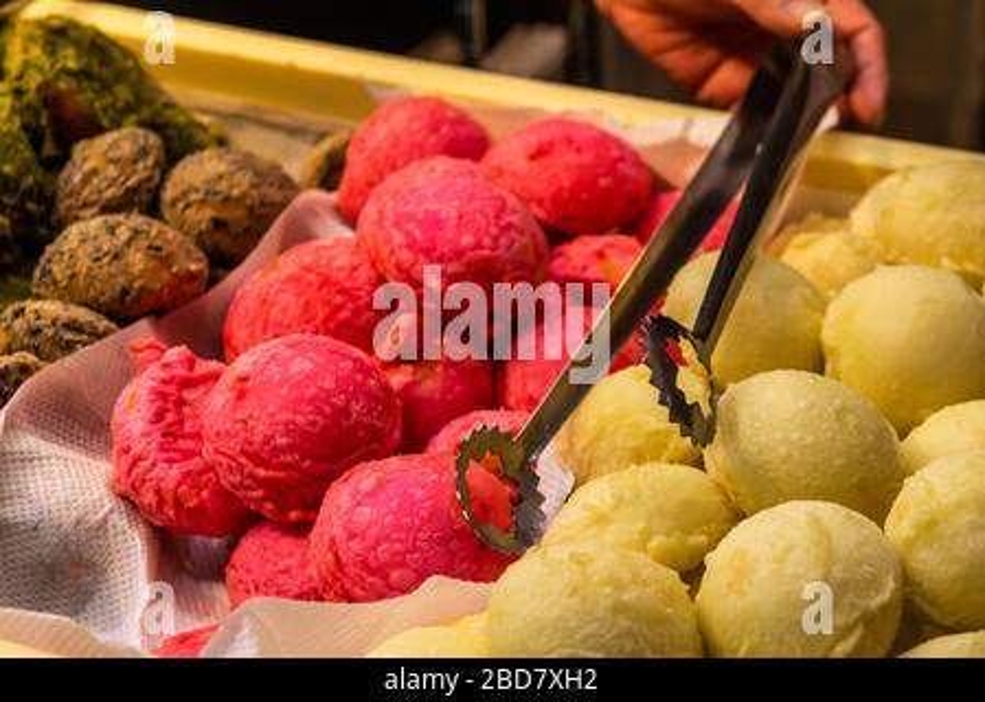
How far is it from the yellow food ball at pixel (591,606) over to the metal tongs at pixel (676,240)?
18.5 cm
Could you estimate how far the pink food ball at pixel (404,529) is from the camera?
69.2 cm
Along the viewing direction, how far away is the spot at pixel (128,369)?
78.9 cm
Depth to the spot at pixel (319,88), please.
95.4 cm
Which is nearer to us in this shot, the yellow food ball at pixel (591,606) or the metal tongs?
the yellow food ball
Which one is deeper in the image, the spot at pixel (180,200) or the tongs serrated tip at pixel (507,470)?
the spot at pixel (180,200)
